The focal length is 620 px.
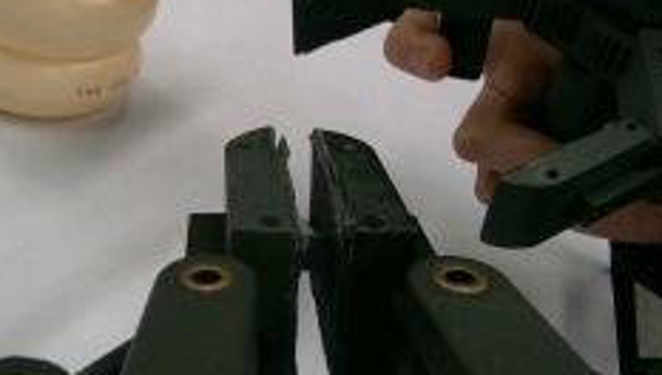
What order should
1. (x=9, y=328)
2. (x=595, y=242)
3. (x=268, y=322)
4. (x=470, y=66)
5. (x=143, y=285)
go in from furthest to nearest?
(x=595, y=242) → (x=470, y=66) → (x=143, y=285) → (x=9, y=328) → (x=268, y=322)

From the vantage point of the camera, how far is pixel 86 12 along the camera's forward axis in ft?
0.771

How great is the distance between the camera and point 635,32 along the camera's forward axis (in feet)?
0.623

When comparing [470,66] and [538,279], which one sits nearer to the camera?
[470,66]

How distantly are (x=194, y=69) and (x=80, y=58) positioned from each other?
106 mm

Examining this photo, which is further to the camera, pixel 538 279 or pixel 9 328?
pixel 538 279

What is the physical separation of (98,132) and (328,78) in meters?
0.178

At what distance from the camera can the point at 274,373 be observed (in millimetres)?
85

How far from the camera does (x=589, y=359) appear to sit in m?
0.305

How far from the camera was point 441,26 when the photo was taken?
9.46 inches

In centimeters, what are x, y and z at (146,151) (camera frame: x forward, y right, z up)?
(27.8, -8.6, 1.7)

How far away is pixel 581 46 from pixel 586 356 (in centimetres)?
16.2

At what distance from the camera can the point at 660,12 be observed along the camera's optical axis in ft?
0.611

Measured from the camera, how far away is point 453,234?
0.334m

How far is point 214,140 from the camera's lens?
1.012 feet

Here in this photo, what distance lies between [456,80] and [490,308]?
0.433 meters

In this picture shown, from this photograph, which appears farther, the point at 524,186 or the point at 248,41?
the point at 248,41

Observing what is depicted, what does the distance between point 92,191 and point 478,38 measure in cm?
16.4

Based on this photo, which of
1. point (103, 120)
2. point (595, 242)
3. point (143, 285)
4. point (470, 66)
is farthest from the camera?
point (595, 242)

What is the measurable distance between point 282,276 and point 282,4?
418 mm

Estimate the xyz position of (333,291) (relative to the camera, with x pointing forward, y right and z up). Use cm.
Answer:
(8.9, 0.0, -1.5)

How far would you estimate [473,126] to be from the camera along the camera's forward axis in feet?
0.813

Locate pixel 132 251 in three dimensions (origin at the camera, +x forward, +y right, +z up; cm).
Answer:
(23.3, -7.8, -2.5)
